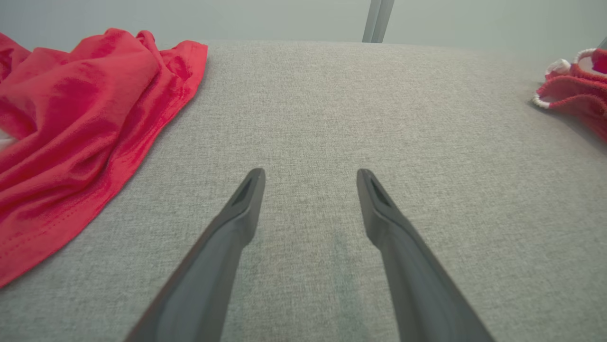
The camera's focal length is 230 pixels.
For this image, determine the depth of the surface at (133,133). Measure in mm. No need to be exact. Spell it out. One hundred fifty-two millimetres.
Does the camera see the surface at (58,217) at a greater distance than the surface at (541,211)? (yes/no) No.
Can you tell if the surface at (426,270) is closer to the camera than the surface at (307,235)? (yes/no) Yes.
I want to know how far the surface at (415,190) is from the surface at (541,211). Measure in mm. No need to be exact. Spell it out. Eighty-seven millimetres.
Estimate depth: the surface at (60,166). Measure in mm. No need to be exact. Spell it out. One hundred fourteen millimetres.
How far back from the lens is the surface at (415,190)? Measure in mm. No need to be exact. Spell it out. One hundred fifty millimetres.
